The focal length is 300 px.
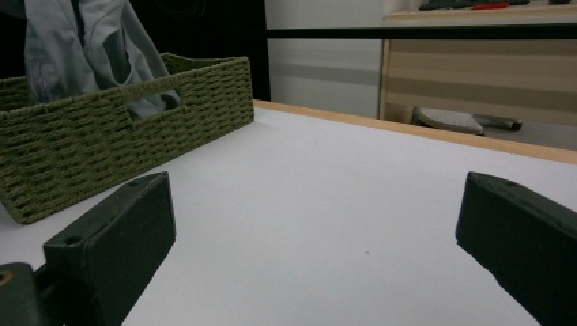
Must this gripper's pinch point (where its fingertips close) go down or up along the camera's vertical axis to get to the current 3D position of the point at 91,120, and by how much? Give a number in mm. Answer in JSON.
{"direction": "up", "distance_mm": 57}

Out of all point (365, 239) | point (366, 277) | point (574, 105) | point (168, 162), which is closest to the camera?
point (366, 277)

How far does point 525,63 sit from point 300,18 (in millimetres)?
1072

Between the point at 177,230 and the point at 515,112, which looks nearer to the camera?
the point at 177,230

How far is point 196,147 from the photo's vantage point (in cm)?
47.7

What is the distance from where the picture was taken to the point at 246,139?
1.629 feet

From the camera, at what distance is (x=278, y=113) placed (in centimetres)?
60.1

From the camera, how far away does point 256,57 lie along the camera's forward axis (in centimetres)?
160.7

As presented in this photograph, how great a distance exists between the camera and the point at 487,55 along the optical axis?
1.236 m

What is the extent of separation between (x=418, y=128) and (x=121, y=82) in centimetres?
48.6

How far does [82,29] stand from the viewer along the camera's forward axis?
1.187 ft

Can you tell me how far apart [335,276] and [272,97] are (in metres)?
1.799

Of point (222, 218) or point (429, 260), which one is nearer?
point (429, 260)

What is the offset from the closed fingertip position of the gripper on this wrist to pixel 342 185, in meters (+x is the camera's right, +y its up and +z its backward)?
(0.056, -0.021, -0.243)

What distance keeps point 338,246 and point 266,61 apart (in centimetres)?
147.4

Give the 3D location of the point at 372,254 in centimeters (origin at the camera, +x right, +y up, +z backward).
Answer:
(7.3, -8.0, -25.5)

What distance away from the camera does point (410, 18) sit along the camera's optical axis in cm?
133.3

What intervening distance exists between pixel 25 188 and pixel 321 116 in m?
0.487

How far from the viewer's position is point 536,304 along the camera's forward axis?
0.233ft

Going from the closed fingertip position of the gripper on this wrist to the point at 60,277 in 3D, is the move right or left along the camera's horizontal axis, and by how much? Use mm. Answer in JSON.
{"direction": "left", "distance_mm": 53}

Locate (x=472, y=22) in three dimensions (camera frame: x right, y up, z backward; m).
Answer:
(0.756, 0.575, -1.199)

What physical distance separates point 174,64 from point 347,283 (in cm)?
59.8

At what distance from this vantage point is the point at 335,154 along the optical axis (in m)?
0.428

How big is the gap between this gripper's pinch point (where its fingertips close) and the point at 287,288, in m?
0.150

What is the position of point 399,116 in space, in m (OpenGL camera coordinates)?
(0.683, 0.286, -1.811)

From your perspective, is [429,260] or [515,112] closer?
[429,260]

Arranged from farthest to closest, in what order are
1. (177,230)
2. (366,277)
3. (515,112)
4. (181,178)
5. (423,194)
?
(515,112) > (181,178) > (423,194) > (177,230) > (366,277)
